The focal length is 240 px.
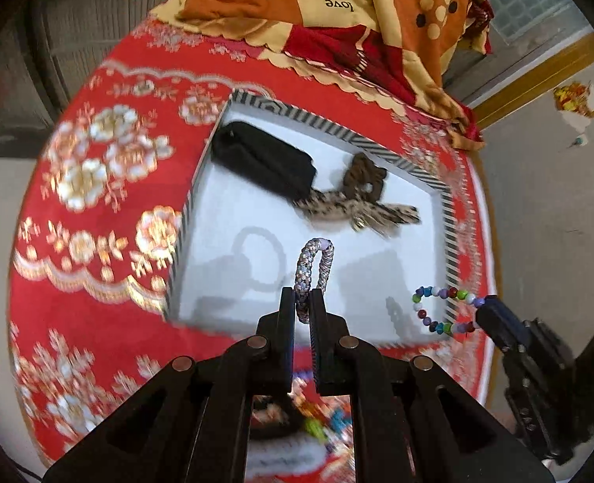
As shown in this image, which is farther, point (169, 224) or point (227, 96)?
point (227, 96)

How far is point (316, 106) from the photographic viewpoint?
0.971ft

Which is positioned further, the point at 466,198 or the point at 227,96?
the point at 466,198

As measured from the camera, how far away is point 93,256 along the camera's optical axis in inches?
6.39

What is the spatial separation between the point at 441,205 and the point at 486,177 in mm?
342

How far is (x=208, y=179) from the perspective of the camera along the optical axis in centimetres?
21.6

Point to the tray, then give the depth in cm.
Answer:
[446, 214], 31.4 cm

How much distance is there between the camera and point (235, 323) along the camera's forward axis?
20.0 cm

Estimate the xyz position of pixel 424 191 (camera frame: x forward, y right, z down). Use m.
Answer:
(0.338, 0.201, -0.079)

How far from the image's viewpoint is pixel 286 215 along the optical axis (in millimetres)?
240

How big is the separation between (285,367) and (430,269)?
1.001ft

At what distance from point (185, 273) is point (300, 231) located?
4.61 inches

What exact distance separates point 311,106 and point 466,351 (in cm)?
47.0

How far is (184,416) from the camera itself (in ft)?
0.17

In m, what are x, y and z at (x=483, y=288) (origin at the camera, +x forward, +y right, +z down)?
(0.367, 0.370, 0.095)

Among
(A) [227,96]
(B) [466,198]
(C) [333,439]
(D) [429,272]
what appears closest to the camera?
(C) [333,439]

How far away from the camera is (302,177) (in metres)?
0.23

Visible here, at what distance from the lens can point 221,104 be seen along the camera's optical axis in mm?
243
